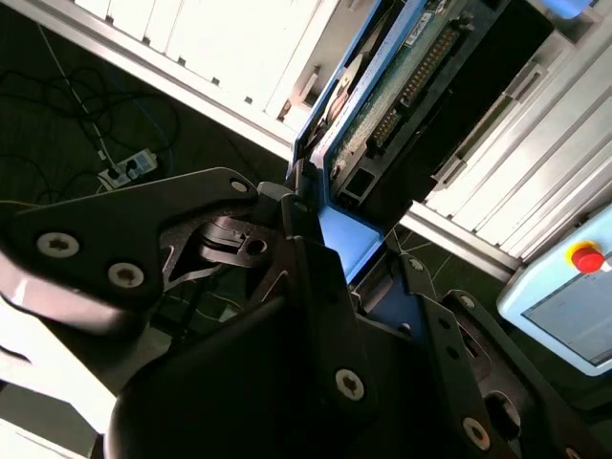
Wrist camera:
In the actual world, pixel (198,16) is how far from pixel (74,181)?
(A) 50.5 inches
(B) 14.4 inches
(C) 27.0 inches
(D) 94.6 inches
A
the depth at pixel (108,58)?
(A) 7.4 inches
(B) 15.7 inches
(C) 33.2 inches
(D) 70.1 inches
B
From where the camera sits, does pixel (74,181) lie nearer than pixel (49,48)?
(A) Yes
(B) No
B
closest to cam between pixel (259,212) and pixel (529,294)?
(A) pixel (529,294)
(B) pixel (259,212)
B
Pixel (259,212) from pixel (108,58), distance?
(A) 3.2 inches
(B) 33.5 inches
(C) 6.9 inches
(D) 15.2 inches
D
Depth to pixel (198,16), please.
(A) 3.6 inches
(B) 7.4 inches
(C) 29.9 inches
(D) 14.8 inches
D
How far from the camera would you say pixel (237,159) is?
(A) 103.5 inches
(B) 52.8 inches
B
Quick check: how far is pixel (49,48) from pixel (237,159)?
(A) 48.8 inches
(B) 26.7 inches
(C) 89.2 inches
B
